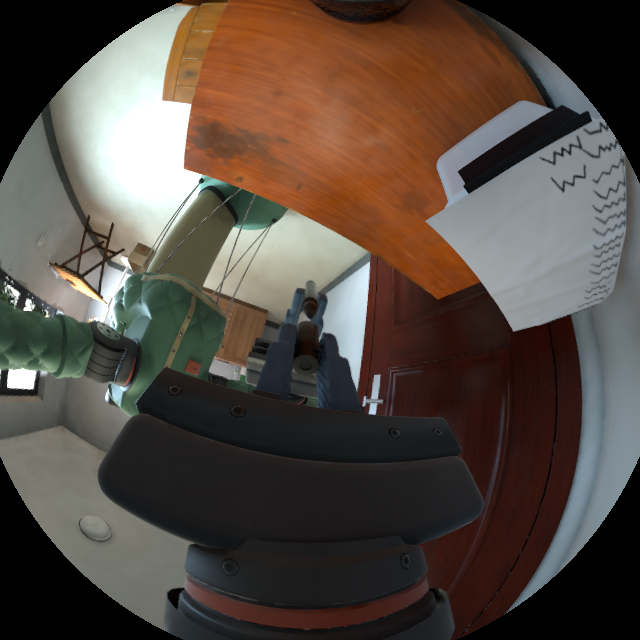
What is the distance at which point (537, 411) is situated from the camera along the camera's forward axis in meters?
0.291

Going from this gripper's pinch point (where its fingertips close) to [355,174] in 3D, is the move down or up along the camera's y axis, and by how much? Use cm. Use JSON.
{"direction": "up", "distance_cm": 20.0}

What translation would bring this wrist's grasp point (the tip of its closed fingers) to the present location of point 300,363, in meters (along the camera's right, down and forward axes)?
(-0.002, 0.012, -0.027)

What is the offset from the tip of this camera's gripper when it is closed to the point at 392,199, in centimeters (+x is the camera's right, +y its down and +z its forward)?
(10.9, -18.0, 9.2)

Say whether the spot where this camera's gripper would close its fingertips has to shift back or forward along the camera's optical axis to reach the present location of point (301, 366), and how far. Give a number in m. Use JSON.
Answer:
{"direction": "back", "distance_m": 0.026}

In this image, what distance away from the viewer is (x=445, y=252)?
12.02 inches

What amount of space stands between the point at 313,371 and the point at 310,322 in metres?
0.046

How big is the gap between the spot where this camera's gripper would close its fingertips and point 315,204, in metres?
0.225

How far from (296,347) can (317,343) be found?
0.045ft

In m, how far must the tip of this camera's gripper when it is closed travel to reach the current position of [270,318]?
2.947

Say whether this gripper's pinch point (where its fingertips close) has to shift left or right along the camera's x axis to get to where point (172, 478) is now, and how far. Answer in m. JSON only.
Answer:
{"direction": "left", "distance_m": 0.021}

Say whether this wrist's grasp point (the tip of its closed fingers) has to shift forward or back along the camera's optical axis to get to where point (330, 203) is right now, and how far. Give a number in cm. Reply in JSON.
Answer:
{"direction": "forward", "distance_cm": 12.1}

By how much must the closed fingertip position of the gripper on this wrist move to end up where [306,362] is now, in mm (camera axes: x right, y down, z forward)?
(2, 11, -27)

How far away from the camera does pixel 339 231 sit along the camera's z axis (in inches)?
12.69

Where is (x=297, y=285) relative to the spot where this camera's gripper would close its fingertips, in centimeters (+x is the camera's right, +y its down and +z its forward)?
(-21.1, -35.3, 187.6)

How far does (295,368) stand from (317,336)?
2.7 centimetres

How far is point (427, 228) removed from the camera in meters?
0.272

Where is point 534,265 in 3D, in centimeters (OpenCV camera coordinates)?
(22.3, -5.7, 13.0)

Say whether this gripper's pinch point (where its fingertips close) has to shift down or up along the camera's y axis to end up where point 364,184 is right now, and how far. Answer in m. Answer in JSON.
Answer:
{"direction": "up", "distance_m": 0.193}

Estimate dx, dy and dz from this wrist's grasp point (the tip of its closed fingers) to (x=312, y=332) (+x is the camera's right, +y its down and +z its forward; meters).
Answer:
(0.004, -0.006, -0.004)
